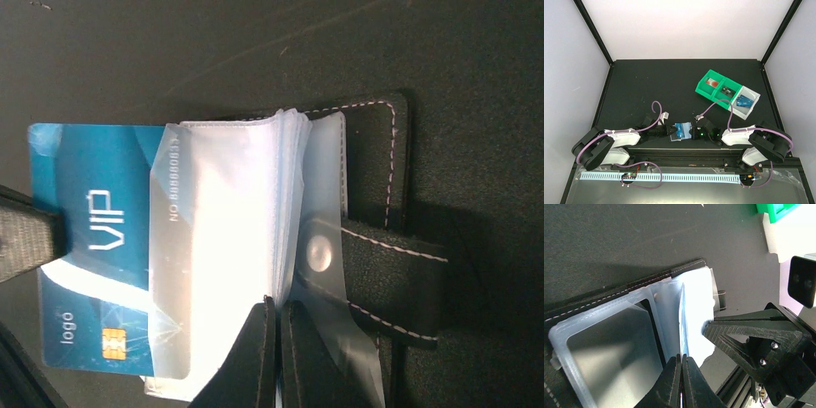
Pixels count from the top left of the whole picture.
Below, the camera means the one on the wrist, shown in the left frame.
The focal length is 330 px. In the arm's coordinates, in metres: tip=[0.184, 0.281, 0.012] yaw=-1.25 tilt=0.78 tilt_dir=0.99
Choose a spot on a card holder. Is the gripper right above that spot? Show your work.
Card holder: pixel (230, 212)
Spot straight below the gripper: (292, 316)
Gap right in the picture ~ -0.012 m
Gap up in the picture ~ 0.031 m
Picture right, in the arm's axes = (cos(yaw), sin(yaw)) = (cos(-1.25), sin(-1.25)) = (0.315, -0.949)
Picture up, in the arm's axes = (-sin(yaw), cos(yaw)) = (0.949, 0.315)
Move = gap right * picture right + gap up * picture up = -0.012 * (0.315, -0.949) + 0.031 * (0.949, 0.315) = (0.026, 0.021) m
Target = tip + move = (0.184, 0.281) + (0.026, 0.021) = (0.210, 0.302) m
Length of the move = sqrt(0.026**2 + 0.021**2) = 0.033 m
Lined up (within 0.02 m)? 0.033 >= 0.02, so no
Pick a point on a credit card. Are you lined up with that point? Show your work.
Credit card: pixel (94, 246)
Spot straight below the gripper: (292, 316)
Gap right in the picture ~ -0.059 m
Gap up in the picture ~ 0.022 m
Picture right, in the arm's axes = (cos(yaw), sin(yaw)) = (cos(-1.25), sin(-1.25)) = (0.315, -0.949)
Picture up, in the arm's axes = (-sin(yaw), cos(yaw)) = (0.949, 0.315)
Move = gap right * picture right + gap up * picture up = -0.059 * (0.315, -0.949) + 0.022 * (0.949, 0.315) = (0.002, 0.063) m
Target = tip + move = (0.184, 0.281) + (0.002, 0.063) = (0.186, 0.344) m
Length of the move = sqrt(0.002**2 + 0.063**2) = 0.063 m
Lined up (within 0.02 m)? 0.063 >= 0.02, so no
